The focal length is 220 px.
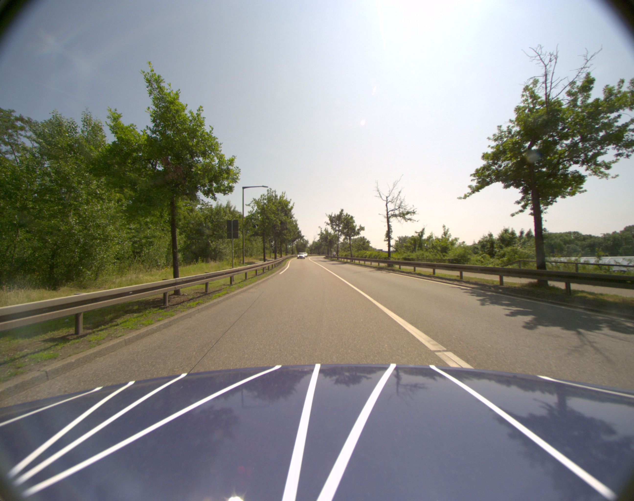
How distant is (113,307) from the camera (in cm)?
424

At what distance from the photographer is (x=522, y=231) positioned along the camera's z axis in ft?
53.7

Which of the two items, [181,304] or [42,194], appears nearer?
[181,304]

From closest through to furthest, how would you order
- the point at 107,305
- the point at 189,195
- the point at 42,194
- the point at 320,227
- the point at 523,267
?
the point at 107,305, the point at 189,195, the point at 42,194, the point at 523,267, the point at 320,227

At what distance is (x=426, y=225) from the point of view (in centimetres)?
2622

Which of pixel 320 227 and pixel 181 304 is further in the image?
pixel 320 227

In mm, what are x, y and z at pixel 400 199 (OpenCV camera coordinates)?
(7236, -4681, 19721)

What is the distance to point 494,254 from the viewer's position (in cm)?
1770

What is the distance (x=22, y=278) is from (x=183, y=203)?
27.4 feet

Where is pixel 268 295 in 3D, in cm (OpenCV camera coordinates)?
(-195, 167, 871)

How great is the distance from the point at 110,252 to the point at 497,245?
2375 cm

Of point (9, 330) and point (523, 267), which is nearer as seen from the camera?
point (9, 330)

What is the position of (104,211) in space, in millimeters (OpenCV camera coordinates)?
(-8610, -1658, 8977)

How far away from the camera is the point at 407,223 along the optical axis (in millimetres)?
17916

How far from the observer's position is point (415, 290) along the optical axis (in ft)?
29.4

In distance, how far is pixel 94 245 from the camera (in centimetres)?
941

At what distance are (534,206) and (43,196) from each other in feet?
58.1

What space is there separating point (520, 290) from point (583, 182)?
3988 mm

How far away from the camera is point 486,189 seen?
1040 centimetres

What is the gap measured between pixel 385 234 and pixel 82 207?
774 inches

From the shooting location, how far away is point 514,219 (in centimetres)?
961

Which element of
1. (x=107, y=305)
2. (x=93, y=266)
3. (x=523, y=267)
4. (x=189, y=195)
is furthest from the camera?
(x=523, y=267)

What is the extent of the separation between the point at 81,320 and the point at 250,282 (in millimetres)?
7827
